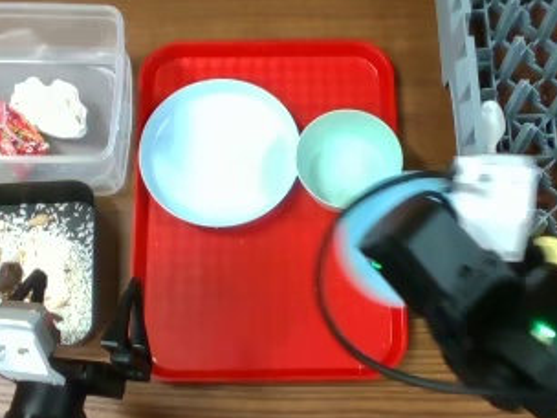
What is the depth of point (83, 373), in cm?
67.0
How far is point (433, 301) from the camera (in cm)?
53.0
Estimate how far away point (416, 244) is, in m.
0.50
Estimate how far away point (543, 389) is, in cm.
45.6
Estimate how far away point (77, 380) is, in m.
0.68
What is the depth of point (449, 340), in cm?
53.7
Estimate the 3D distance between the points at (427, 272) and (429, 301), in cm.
3.0
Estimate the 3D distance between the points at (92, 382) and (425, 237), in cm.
31.8
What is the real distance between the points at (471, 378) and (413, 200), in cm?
12.2
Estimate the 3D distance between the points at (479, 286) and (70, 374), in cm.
34.2
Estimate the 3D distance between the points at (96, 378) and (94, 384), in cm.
1.2
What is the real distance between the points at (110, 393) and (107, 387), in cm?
1.4
